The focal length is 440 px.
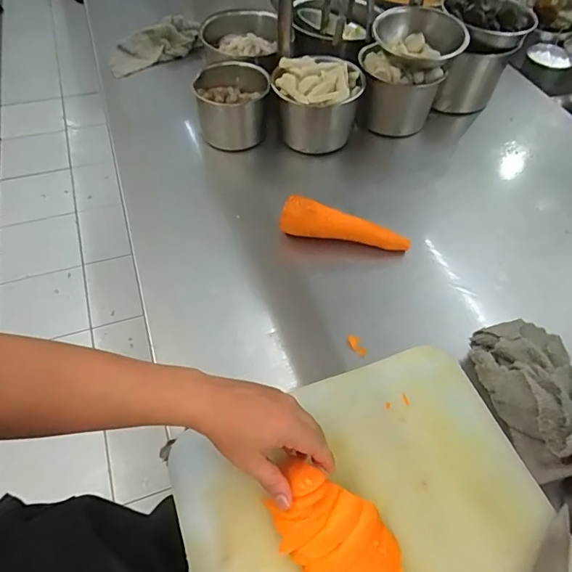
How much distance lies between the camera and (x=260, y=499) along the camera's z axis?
420 mm

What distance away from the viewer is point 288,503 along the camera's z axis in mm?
391

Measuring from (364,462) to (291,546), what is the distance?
109 mm

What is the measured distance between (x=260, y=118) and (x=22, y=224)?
4.537 feet

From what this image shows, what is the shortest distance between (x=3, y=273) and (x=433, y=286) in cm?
157.4

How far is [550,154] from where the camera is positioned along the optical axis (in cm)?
79.5

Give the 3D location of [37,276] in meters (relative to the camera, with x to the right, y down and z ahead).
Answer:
(-0.906, -0.036, 1.598)

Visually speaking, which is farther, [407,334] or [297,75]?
[297,75]

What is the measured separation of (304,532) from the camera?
396mm

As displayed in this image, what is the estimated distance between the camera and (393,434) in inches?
18.37

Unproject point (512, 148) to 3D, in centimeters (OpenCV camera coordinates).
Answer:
(41.0, -24.8, 79.2)

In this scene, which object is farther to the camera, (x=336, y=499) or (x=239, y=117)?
(x=239, y=117)

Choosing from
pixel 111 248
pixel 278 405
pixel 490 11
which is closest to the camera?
pixel 278 405

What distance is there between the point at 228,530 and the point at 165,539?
0.215 meters

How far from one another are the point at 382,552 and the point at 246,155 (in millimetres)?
635

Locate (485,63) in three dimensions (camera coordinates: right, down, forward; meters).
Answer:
(0.366, -0.408, 0.803)

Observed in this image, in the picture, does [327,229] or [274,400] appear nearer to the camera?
[274,400]

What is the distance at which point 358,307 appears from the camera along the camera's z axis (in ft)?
1.926

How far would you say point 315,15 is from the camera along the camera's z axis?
89.2 centimetres

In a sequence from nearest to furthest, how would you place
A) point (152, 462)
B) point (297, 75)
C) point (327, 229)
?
point (327, 229)
point (297, 75)
point (152, 462)

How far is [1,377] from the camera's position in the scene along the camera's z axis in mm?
329

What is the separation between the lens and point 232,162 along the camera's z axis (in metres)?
0.777

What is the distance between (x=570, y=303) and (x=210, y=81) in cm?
67.9
